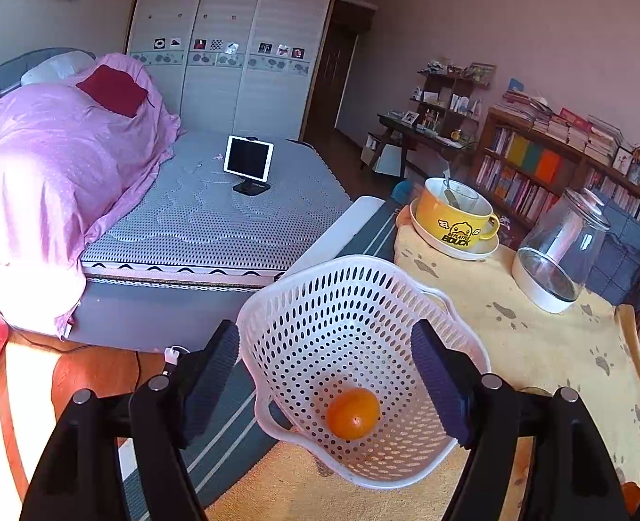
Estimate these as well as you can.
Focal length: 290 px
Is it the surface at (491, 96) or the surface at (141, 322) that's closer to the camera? the surface at (141, 322)
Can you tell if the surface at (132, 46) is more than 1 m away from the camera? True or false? true
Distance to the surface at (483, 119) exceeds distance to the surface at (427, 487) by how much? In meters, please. approx. 1.66 m
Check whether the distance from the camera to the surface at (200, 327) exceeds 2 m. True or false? false
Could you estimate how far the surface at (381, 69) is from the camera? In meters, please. approx. 3.47 m
